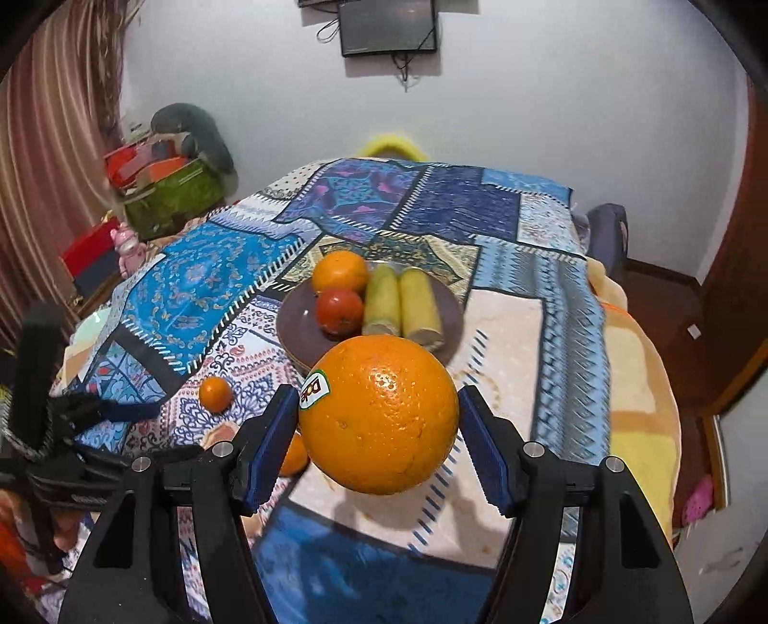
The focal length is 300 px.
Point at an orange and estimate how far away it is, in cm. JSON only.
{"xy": [377, 403], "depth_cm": 9.6}
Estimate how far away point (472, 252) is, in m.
0.410
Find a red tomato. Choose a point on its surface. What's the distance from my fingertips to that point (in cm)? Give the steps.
Where the fingertips would meet: at (377, 400), depth ≈ 12.9 cm
Red tomato: at (337, 306), depth ≈ 27.7 cm
Forward = object depth - fingertip depth = 27.7 - 12.9 = 14.8 cm
Right of the fingertips ≈ -3.7 cm
Down from the fingertips ≈ -4.7 cm
Total distance = √(forward² + right² + down²) = √(14.8² + (-3.7)² + (-4.7)²) = 16.0 cm
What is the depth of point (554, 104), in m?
0.841
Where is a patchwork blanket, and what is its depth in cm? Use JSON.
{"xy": [556, 356], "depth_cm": 26.2}
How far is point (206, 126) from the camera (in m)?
1.104
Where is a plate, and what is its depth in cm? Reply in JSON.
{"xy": [305, 343], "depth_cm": 28.4}
